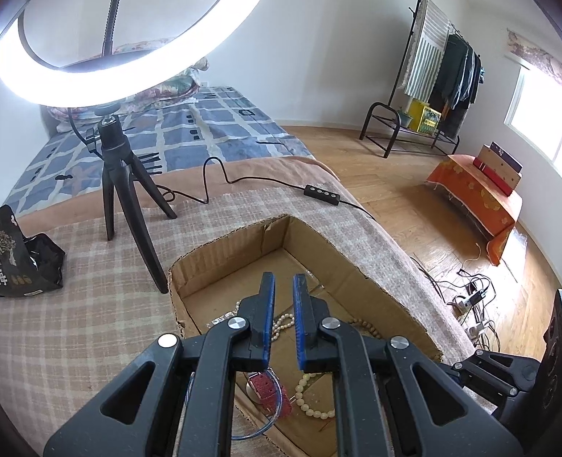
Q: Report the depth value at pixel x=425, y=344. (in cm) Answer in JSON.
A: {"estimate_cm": 17.7}
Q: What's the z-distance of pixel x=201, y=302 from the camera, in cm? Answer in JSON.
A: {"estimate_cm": 23.2}
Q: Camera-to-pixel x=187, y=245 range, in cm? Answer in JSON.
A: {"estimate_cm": 29.3}
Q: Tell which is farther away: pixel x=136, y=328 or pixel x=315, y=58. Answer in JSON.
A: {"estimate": "pixel x=315, y=58"}
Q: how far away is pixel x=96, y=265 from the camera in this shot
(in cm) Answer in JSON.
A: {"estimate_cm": 23.2}
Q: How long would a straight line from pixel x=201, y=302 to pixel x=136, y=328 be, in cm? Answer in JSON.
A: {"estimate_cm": 8.6}
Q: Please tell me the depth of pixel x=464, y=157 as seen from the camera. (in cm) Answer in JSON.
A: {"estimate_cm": 122.1}
